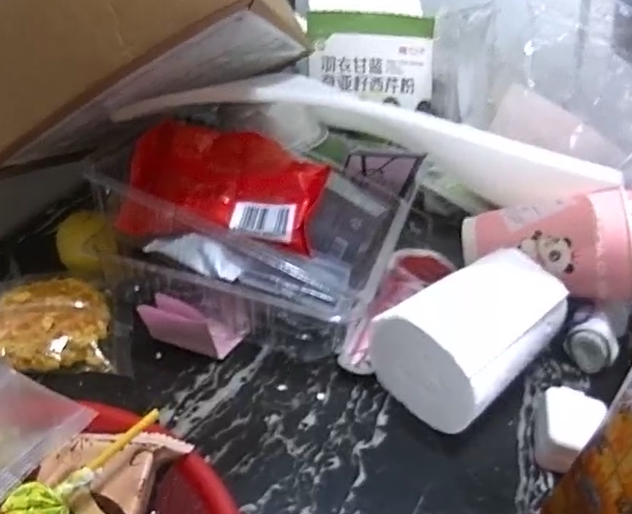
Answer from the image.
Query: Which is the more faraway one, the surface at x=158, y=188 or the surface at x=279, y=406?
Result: the surface at x=158, y=188
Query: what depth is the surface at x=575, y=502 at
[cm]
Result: 20.9cm
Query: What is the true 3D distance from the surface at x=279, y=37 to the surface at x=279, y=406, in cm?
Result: 25.6cm
